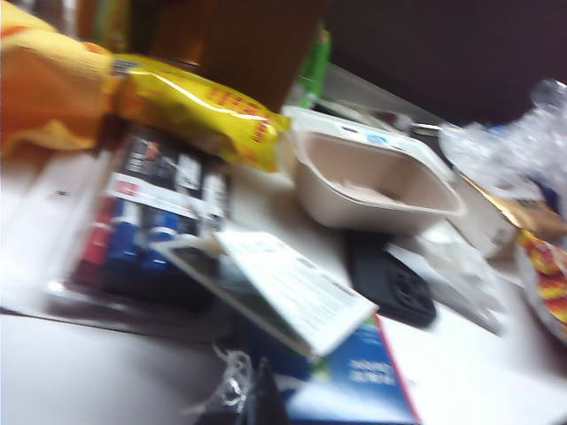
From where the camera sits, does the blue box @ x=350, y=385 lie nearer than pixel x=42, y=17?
Yes
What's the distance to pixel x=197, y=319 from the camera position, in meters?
It's roughly 0.250 m from the lens.
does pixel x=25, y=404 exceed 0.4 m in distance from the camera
No
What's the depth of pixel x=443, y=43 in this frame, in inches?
Its depth is about 25.2 in.
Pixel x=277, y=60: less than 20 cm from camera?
No
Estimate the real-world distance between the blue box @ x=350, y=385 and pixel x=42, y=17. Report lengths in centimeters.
It comes to 52.6 cm.
